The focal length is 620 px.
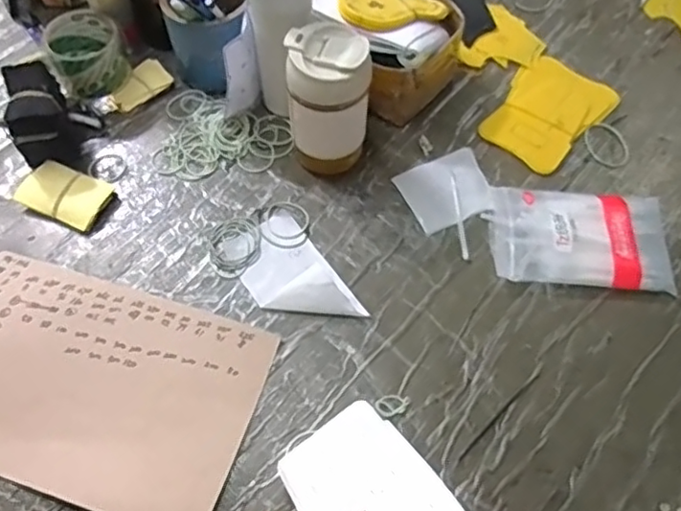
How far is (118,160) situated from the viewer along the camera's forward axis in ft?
2.302

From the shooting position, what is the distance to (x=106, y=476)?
20.91 inches

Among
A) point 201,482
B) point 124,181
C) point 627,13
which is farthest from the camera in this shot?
point 627,13

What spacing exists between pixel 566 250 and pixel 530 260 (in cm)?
3.7

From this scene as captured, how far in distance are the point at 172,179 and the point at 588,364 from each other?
1.554 ft

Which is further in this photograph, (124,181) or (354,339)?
(124,181)

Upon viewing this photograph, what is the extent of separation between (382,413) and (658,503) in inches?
9.50

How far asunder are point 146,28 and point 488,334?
575 mm

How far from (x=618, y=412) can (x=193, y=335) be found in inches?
15.83

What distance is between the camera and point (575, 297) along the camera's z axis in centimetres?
62.9

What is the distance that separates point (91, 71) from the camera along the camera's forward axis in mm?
688

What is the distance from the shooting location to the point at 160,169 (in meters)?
0.695

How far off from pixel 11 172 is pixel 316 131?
0.350m

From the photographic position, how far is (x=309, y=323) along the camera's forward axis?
0.611 m

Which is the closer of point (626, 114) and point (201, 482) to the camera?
point (201, 482)

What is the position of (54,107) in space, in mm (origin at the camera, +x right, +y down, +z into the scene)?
(-306, -158, 649)

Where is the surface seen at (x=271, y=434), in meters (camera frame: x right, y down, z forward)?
(-0.063, 0.163, 0.561)

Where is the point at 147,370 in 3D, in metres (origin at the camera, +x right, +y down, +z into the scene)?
(-0.185, 0.110, 0.586)

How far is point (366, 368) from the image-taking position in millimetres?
591

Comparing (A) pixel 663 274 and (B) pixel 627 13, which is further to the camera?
(B) pixel 627 13

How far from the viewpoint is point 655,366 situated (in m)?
0.593

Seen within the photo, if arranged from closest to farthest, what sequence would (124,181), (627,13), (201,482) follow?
1. (201,482)
2. (124,181)
3. (627,13)

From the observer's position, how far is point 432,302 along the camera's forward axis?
2.053 ft
